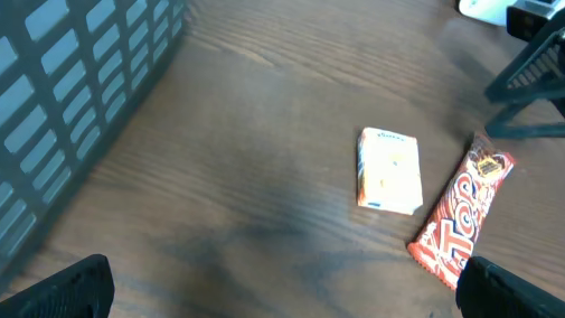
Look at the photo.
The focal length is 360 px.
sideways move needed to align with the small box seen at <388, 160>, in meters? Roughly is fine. 0.09 meters to the right
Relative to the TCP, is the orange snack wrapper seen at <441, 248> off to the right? Yes
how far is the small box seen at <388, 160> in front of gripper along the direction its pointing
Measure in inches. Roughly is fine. 9 inches
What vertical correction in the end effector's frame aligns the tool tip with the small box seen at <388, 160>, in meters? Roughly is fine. 0.08 meters down
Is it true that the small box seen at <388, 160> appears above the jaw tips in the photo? Yes
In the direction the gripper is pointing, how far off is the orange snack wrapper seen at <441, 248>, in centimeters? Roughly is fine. 17 centimeters
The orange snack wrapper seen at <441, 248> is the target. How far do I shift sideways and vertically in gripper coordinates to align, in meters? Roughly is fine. 0.13 meters to the right, 0.14 meters down
